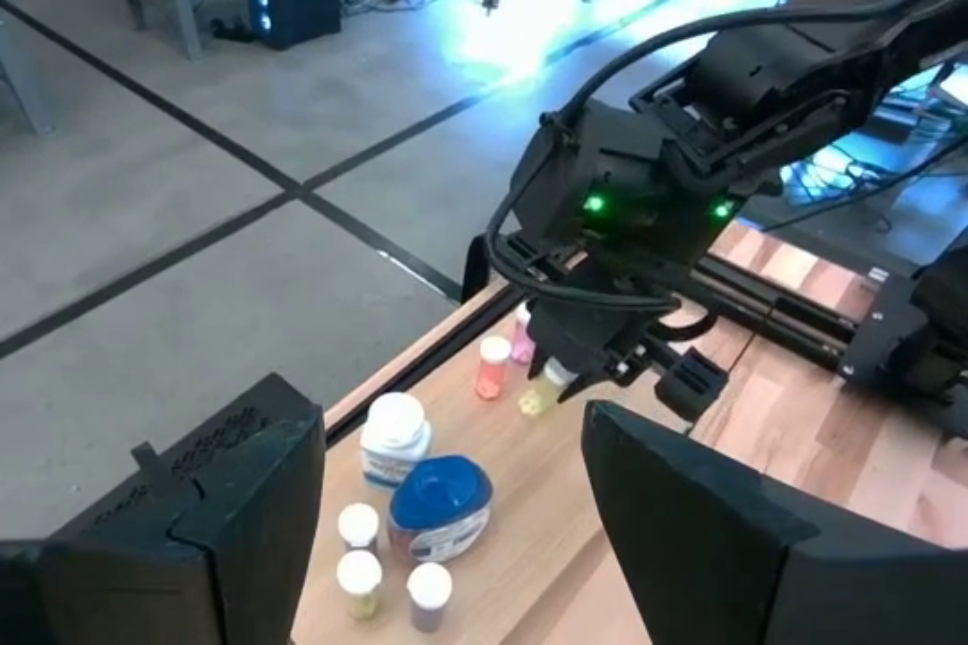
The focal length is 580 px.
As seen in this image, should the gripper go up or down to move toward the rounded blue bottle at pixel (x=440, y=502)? Down
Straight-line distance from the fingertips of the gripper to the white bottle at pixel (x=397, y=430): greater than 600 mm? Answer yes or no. No
